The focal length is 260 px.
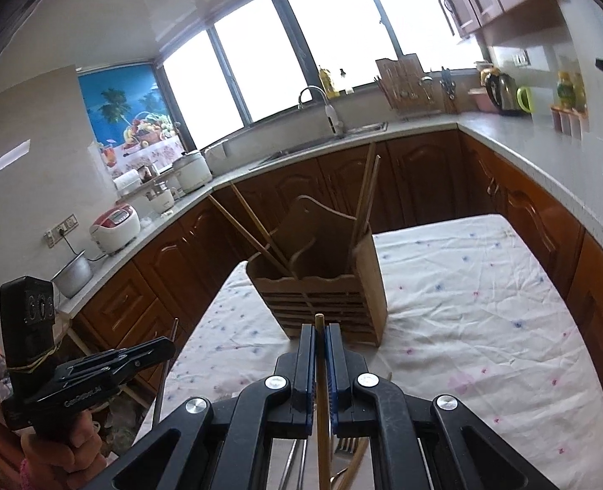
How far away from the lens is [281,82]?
173.9 centimetres

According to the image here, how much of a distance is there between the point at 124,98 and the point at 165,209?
1.193m

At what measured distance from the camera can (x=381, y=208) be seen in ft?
4.248

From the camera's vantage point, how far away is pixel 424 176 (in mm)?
1122

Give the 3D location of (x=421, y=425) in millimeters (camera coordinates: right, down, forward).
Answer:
(34, 51, 55)

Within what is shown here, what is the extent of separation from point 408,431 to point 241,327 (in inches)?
16.53

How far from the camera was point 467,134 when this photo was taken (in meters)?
0.822

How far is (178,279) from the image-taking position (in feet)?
4.080

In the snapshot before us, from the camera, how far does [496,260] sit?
1.072 ft

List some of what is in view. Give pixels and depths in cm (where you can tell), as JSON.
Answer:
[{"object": "fork", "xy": [347, 444], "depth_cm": 20.0}, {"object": "metal handle", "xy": [287, 476], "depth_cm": 18.7}, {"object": "wooden chopstick", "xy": [321, 354]}, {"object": "slatted wooden utensil holder", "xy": [333, 300], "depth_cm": 28.3}]

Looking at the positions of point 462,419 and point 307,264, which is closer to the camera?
point 462,419

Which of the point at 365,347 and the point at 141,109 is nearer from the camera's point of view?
the point at 365,347

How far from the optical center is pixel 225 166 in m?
2.027

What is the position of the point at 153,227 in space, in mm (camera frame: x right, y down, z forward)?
(-802, -108, 1237)

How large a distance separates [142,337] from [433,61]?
236.7 cm

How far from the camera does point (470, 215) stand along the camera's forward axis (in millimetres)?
1120

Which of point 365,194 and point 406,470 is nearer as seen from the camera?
point 406,470

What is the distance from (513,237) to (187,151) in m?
2.558
